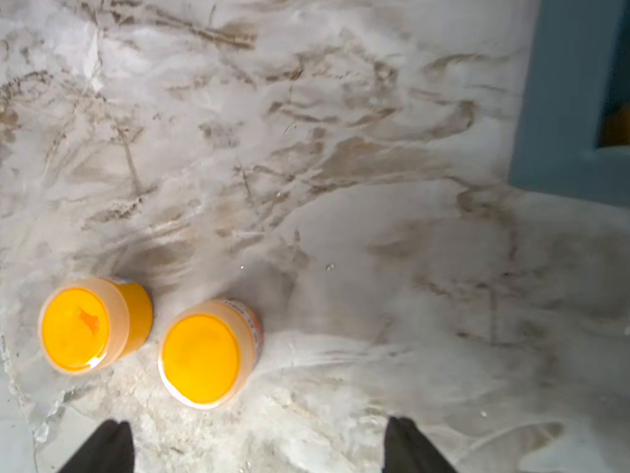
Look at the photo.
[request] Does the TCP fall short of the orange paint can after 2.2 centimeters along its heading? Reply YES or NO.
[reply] YES
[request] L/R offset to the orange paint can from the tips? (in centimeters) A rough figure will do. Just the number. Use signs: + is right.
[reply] -2
